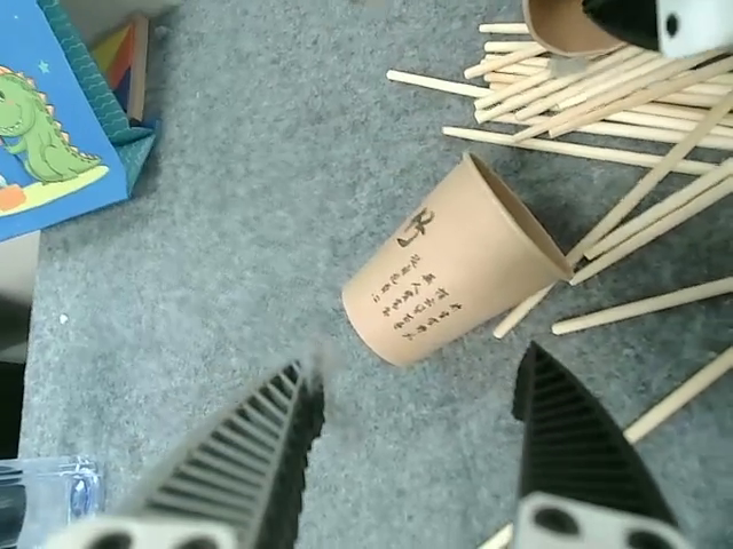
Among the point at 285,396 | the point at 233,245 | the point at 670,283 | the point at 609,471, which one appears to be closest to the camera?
the point at 609,471

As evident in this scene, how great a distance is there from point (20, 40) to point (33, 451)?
316 mm

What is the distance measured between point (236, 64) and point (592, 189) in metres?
0.294

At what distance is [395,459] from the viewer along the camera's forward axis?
270 mm

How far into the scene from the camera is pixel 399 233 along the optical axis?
0.781ft

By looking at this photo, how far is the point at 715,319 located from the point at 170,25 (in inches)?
18.90

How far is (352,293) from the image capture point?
24.6 cm

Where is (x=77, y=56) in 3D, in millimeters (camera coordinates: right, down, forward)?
(-213, -163, 385)

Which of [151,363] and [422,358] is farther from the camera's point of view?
[151,363]

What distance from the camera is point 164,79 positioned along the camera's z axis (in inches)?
17.95

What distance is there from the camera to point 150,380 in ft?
1.219

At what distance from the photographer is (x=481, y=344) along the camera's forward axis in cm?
26.3

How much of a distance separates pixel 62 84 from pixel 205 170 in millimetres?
118

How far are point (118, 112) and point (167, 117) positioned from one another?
0.135 ft

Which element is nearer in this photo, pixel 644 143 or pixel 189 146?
pixel 644 143

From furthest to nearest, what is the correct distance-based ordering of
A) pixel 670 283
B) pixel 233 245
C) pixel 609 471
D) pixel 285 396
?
pixel 233 245 → pixel 670 283 → pixel 285 396 → pixel 609 471

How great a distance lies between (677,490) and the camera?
8.30 inches

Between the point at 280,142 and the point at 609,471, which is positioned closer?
the point at 609,471

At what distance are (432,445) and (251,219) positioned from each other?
0.648 feet

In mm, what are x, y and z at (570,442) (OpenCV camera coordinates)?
(37, 30, 93)

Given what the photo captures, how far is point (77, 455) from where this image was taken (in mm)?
389

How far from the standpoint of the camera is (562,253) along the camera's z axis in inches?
10.02

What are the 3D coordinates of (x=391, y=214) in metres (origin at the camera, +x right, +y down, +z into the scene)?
(0.016, -0.037, 0.308)
